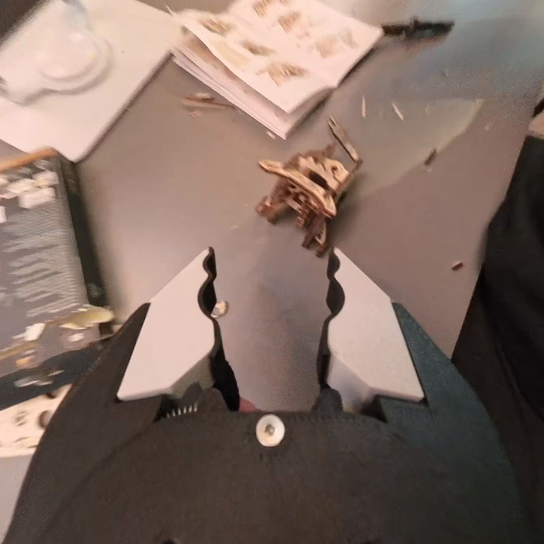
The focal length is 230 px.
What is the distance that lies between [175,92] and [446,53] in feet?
1.02

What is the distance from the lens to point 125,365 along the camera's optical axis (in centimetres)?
6.7

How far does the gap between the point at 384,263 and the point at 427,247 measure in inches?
1.72

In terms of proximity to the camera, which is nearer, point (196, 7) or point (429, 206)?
point (429, 206)

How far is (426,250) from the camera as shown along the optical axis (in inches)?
8.25

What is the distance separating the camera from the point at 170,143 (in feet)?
0.78

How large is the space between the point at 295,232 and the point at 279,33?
244 mm

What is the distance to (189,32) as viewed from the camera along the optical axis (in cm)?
25.4

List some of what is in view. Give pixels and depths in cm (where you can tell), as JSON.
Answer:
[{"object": "dark cloth", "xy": [512, 265], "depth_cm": 20.1}, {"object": "tiny pale chip", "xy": [220, 309]}, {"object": "small light-brown wooden model", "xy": [303, 191]}]

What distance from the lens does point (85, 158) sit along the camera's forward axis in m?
0.23

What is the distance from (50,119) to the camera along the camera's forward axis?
23.9 centimetres

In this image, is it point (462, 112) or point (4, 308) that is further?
point (462, 112)

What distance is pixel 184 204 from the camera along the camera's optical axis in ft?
0.73

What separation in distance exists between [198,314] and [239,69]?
0.26 m

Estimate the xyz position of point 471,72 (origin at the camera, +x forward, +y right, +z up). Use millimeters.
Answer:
(254, 222, 222)

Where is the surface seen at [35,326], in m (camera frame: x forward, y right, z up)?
(0.168, -0.174, -0.040)

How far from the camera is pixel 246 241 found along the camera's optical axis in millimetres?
213

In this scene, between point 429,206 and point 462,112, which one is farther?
point 462,112
